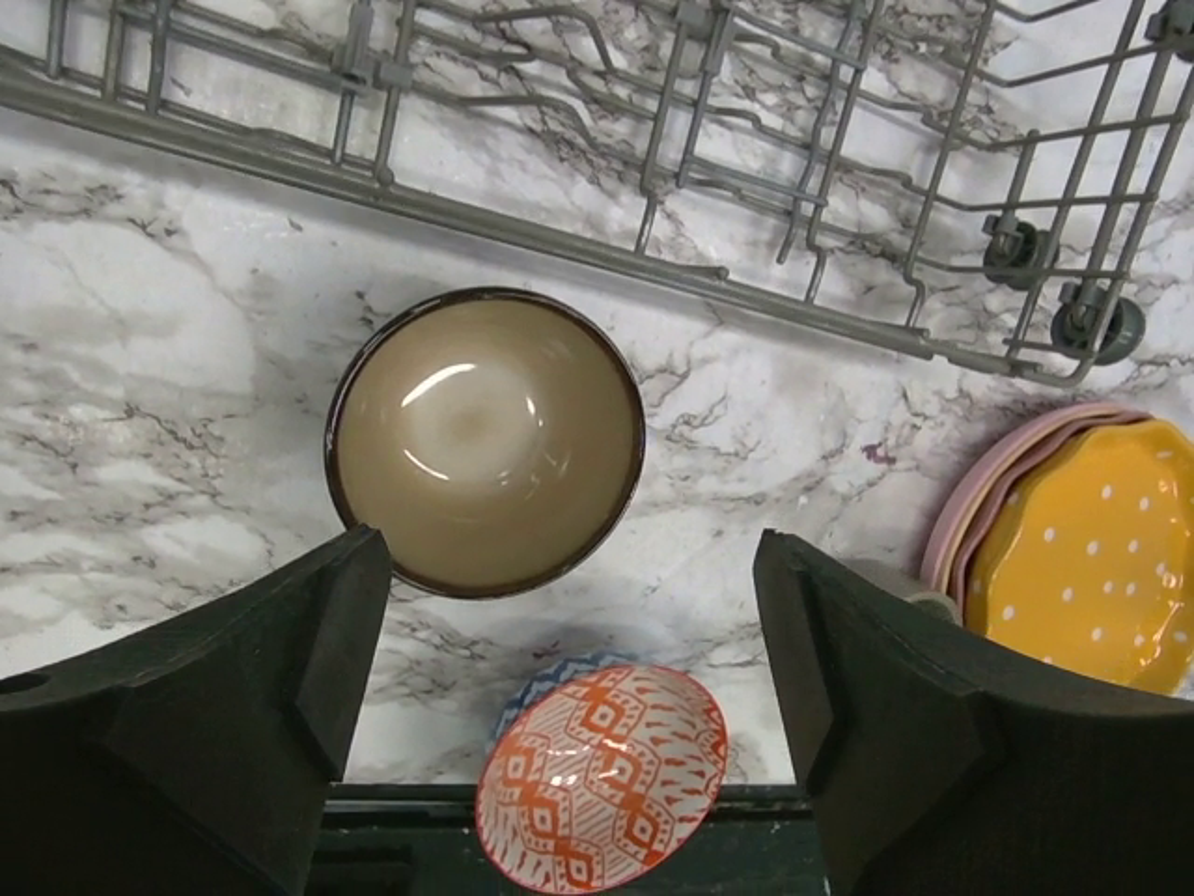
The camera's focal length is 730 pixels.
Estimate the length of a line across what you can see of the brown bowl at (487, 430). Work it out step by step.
Actual size ≈ 11.2 cm
Edge pixels: (375, 334), (596, 547)
Apparent size = sqrt((596 - 375)^2 + (547 - 334)^2) = 307 px
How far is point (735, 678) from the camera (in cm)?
40.3
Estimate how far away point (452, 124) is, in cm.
27.5
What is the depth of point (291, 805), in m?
0.104
